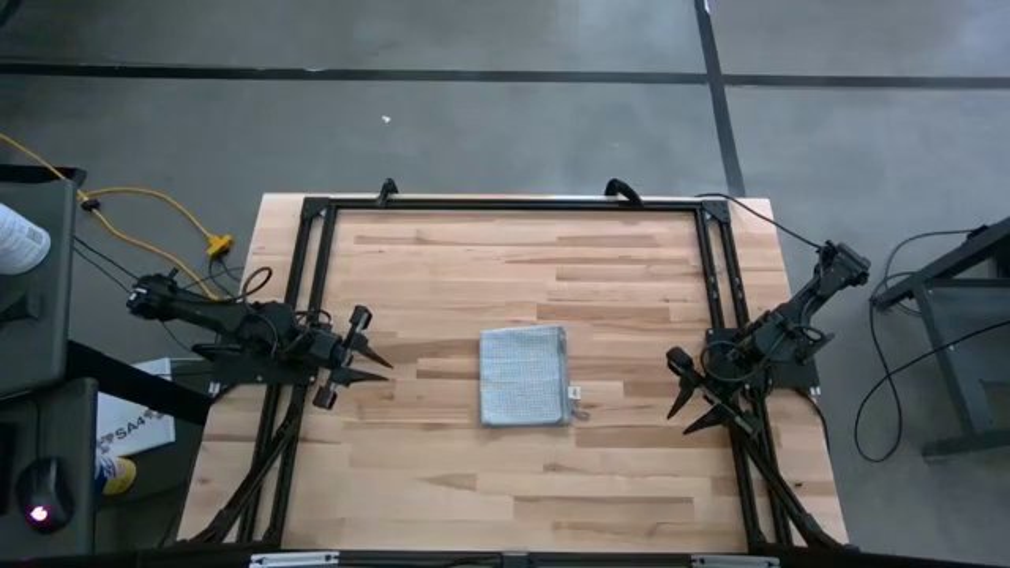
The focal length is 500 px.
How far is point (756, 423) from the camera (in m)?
0.778
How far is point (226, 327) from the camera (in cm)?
85.7
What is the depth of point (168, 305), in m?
0.867
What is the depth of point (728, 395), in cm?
82.5
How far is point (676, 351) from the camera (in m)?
0.870
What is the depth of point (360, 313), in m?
0.870
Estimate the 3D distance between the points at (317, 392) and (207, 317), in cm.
24.2
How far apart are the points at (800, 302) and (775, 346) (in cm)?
16.6
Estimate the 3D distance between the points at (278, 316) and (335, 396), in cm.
18.0
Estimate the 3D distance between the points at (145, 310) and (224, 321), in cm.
16.7
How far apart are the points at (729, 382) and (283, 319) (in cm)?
70.3
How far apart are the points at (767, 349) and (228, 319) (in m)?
0.886
